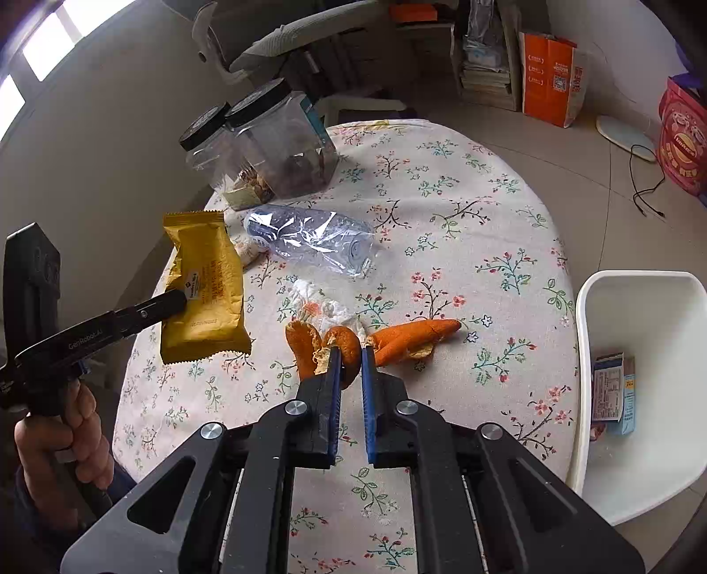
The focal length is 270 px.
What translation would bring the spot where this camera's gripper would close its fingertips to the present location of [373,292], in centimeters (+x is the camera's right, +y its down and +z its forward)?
(1.8, -3.3, 12.5)

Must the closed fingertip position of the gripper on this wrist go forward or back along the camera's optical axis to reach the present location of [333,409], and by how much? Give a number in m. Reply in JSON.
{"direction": "back", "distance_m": 0.048}

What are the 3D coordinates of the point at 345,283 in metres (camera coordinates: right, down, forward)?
(-0.008, -0.005, 0.272)

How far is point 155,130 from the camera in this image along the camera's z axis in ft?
2.423

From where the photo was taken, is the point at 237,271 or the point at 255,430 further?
the point at 237,271

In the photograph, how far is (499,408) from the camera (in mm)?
166

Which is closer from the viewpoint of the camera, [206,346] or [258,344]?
[206,346]

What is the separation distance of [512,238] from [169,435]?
45.9 centimetres

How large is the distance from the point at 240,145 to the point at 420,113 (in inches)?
34.14

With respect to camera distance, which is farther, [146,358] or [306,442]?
[146,358]

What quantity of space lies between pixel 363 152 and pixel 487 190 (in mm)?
194

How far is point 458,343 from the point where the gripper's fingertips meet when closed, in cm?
11.0

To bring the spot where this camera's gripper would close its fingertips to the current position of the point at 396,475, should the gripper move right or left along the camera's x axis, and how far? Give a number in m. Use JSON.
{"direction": "right", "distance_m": 0.031}

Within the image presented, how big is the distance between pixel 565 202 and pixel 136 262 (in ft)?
5.074

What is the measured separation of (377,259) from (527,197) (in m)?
0.186

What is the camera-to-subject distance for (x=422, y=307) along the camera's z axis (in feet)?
0.753

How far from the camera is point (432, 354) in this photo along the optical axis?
0.207 metres

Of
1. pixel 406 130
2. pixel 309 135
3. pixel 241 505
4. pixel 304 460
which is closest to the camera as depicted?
pixel 241 505

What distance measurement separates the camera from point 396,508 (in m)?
0.153

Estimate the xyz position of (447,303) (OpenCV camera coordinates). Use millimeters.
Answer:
(80, 13, 222)

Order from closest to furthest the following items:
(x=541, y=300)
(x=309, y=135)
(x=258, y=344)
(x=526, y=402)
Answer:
(x=526, y=402) → (x=541, y=300) → (x=258, y=344) → (x=309, y=135)

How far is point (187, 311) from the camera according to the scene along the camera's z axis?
0.183m

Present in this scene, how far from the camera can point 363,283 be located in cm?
26.4

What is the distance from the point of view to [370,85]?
3.384ft

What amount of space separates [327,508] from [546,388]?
19.7 cm

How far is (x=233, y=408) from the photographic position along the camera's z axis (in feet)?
0.808

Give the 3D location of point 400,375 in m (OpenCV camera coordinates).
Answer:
(0.037, 0.070, 0.208)
